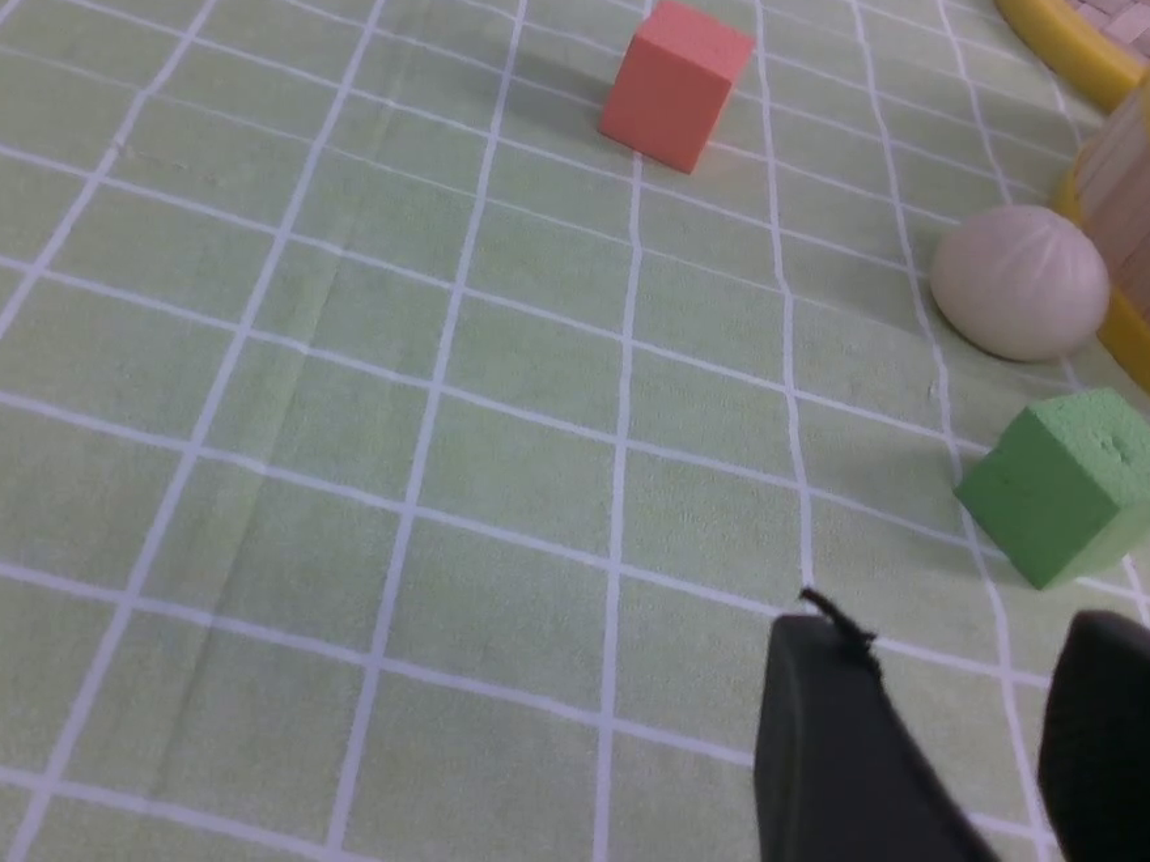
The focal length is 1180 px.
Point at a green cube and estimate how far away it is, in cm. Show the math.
Location: (1078, 484)
Opposite edges: (1001, 551), (1144, 417)
Size in pixels = sqrt((1144 - 1001)^2 + (551 - 417)^2) = 196 px
True size ≈ 5.0 cm
Depth = focal length * true size / size in pixels = 1180 * 5.0 / 196 = 30.1 cm
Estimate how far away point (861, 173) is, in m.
0.44
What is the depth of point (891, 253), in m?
0.41
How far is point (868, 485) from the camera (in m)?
0.32
